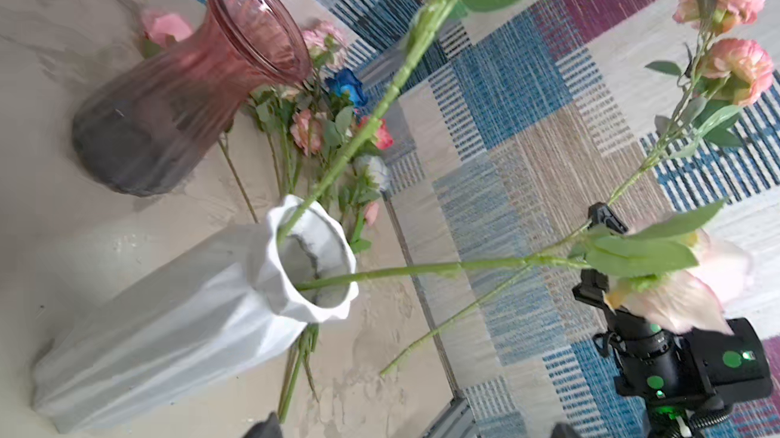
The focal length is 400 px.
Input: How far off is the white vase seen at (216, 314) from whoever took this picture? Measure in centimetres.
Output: approx. 21.3 centimetres
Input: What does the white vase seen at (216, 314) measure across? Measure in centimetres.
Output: approx. 7.3 centimetres
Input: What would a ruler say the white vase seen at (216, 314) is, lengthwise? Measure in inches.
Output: approx. 9.7 inches
